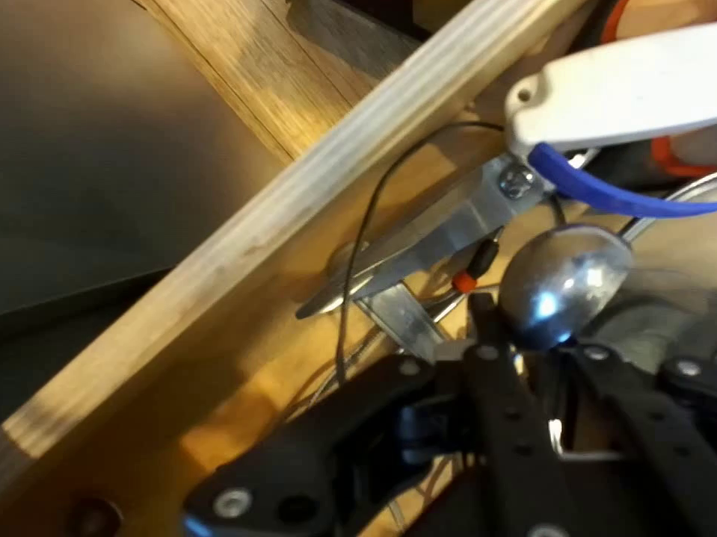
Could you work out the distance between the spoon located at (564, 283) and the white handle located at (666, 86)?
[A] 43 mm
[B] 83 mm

[B]

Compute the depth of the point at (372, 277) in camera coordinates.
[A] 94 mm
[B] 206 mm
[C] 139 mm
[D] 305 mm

[B]

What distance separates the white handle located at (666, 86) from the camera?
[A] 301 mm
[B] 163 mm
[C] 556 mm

[B]

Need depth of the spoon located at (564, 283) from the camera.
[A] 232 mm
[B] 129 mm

[B]

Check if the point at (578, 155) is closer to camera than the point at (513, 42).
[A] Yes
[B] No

[B]

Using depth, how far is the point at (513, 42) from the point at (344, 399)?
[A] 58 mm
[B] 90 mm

[B]

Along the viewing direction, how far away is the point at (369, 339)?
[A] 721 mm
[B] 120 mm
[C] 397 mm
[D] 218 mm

[D]

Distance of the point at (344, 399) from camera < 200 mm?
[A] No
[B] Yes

[B]

